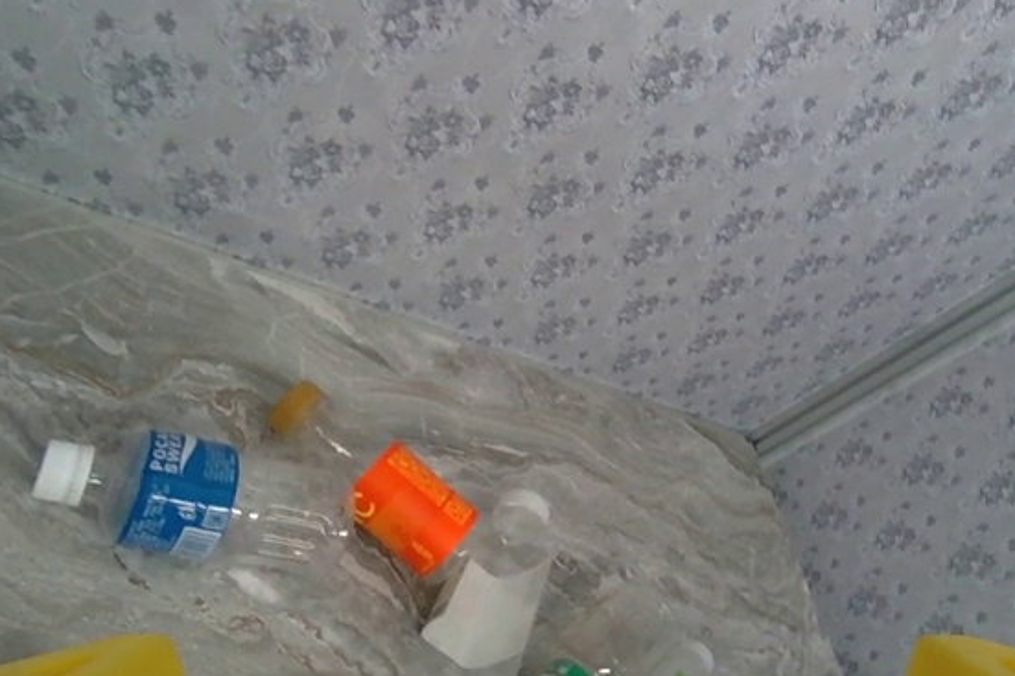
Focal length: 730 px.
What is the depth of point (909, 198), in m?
0.668
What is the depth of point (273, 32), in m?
0.436
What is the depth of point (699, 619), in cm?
69.1
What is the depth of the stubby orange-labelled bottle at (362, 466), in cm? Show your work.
True size ≈ 14.7 cm
Edge pixels: (285, 397), (454, 550)
Size in the image = √((454 − 285)² + (550 − 397)²) = 228 px
Distance from the camera = focal length × true size ÷ size in the image = 730 × 14.7 ÷ 228 = 47.1 cm
